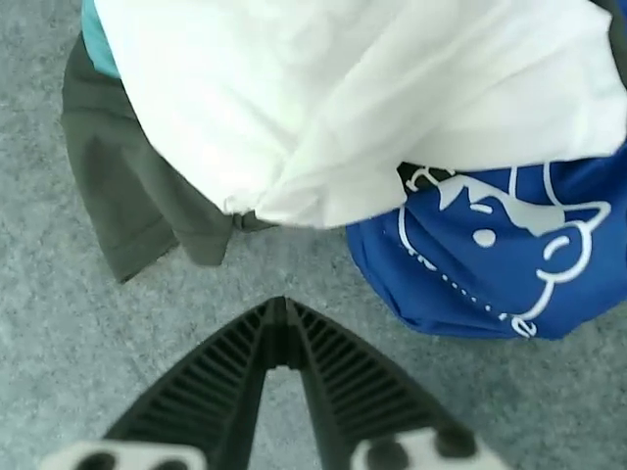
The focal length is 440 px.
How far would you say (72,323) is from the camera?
0.250 metres

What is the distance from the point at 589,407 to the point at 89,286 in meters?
0.282

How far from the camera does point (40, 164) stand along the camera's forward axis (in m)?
0.234

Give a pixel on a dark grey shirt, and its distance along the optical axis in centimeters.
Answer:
(128, 196), 22.4 centimeters

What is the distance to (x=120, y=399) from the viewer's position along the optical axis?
259 mm

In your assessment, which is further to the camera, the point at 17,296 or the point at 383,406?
the point at 17,296

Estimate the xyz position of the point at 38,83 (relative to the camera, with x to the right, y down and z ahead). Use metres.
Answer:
(-0.134, -0.075, 0.226)

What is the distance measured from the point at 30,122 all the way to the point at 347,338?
20.9 centimetres

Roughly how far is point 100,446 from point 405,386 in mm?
59

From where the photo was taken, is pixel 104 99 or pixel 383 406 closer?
pixel 383 406

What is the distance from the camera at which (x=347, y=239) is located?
0.224 meters

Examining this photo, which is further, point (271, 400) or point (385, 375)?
point (271, 400)

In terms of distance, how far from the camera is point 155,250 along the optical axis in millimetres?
238

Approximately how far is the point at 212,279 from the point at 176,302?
0.025 m

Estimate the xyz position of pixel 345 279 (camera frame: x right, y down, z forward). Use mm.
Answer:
(21, 25, 228)

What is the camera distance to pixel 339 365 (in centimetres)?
10.2

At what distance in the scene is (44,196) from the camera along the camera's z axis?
237 mm

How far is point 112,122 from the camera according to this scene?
0.219 metres
